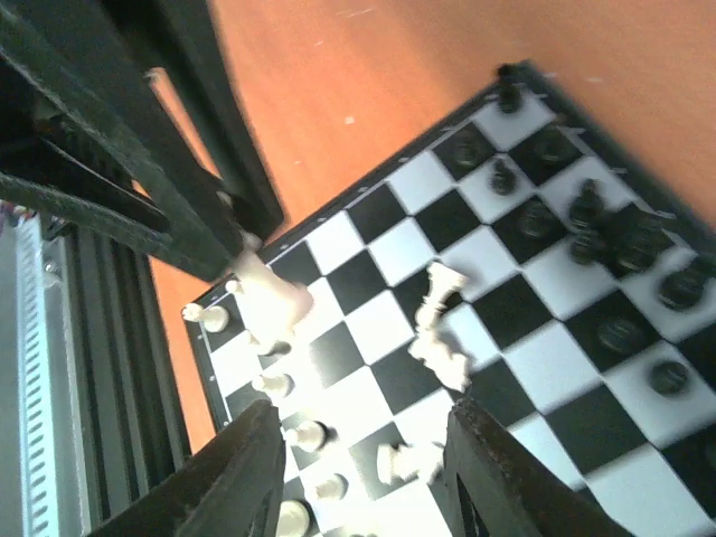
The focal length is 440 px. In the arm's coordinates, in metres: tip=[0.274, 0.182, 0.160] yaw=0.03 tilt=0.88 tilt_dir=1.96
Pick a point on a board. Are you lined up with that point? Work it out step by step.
Board: at (630, 446)
Spot straight below the gripper: (474, 429)
Error right in the image ≈ 0.065 m
Error up in the image ≈ -0.007 m
Image right, in the arm's axes = (cos(yaw), sin(yaw)) = (cos(0.03), sin(0.03)) = (1.000, 0.030)
Image up, in the arm's axes = (-sin(yaw), cos(yaw)) = (-0.030, 1.000)
Move = error right * image right + error up * image up = 0.065 * (1.000, 0.030) + (-0.007) * (-0.030, 1.000) = (0.065, -0.005) m
Target = tip + move = (0.274, 0.182) + (0.065, -0.005) = (0.339, 0.177) m
Distance to move = sqrt(0.065^2 + (-0.005)^2) = 0.065 m
Lined up (within 0.02 m)? 0.065 >= 0.02, so no
